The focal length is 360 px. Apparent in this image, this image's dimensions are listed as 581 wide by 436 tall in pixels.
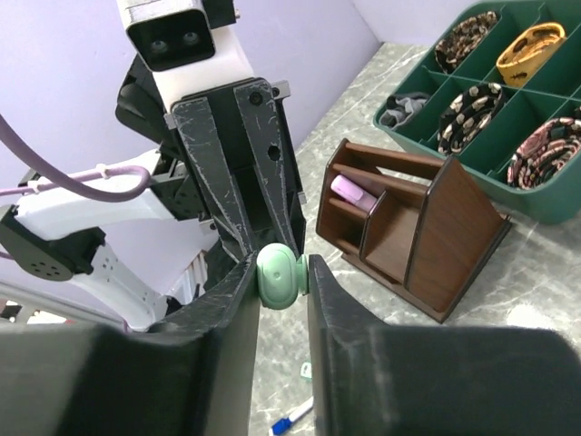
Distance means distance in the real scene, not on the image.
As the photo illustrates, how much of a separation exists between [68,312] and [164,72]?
2.693 ft

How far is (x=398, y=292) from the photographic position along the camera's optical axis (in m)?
0.461

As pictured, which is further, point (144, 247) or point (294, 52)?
point (144, 247)

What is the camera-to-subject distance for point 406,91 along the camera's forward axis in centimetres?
56.2

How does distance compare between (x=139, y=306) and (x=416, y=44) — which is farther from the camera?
(x=416, y=44)

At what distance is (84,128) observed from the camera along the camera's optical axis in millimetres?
757

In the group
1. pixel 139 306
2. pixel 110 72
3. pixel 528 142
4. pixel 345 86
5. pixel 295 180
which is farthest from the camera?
pixel 345 86

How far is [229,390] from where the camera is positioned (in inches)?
2.95

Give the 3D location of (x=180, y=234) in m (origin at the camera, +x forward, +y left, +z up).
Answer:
(0.945, 0.310, -0.049)

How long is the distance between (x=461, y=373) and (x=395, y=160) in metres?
0.408

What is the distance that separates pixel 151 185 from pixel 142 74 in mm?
111

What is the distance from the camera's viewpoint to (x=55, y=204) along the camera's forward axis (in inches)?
15.02

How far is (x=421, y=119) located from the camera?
0.524 meters

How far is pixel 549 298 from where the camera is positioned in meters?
0.347

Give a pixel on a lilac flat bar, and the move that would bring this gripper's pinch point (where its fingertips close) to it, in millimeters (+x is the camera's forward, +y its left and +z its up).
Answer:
(356,193), offset (324, -83, 49)

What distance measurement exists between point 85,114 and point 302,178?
47.9cm

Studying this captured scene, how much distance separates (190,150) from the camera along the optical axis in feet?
0.670

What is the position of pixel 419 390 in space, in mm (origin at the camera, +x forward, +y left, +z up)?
(30, -10, -15)
